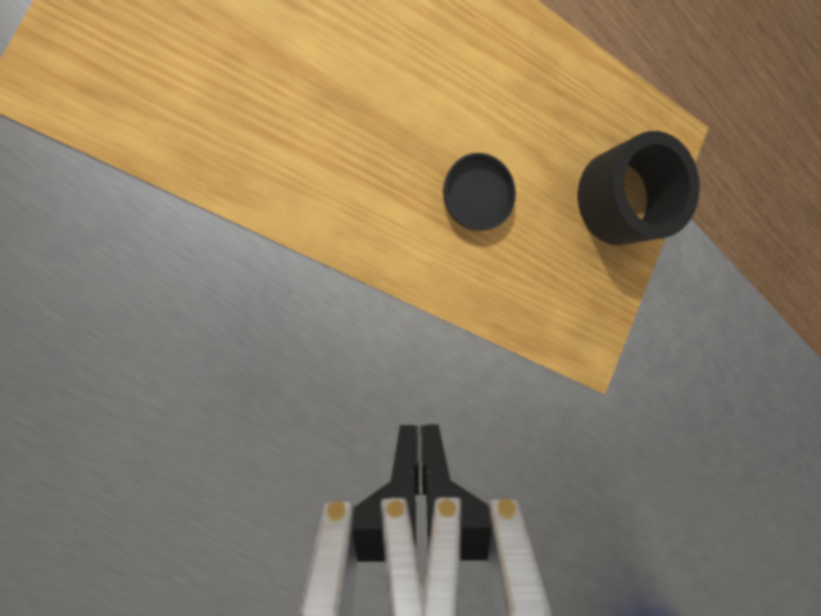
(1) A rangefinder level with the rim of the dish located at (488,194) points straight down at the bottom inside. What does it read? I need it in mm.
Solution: around 9 millimeters
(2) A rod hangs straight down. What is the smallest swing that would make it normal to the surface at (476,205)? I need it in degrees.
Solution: around 0 deg
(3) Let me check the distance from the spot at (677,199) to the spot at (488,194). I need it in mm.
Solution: around 192 millimeters
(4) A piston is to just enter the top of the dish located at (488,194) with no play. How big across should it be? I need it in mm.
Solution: around 67 millimeters
